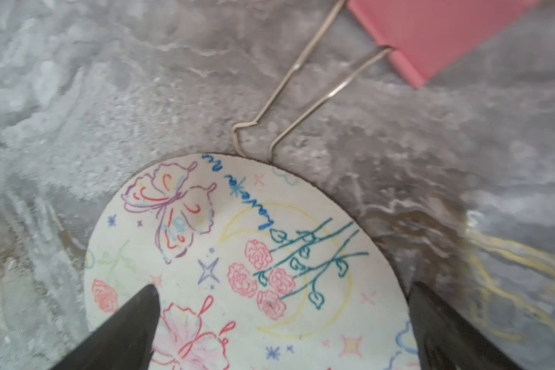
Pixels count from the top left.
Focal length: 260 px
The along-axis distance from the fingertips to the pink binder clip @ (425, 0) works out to 1.8 centimetres.
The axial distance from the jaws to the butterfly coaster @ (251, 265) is 1.7 centimetres.
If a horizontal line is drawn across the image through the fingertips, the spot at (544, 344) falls below it.
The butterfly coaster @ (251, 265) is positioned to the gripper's left.
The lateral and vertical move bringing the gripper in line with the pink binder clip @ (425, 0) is 3.7 centimetres right and 9.2 centimetres up.
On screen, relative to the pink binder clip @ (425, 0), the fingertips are lower.
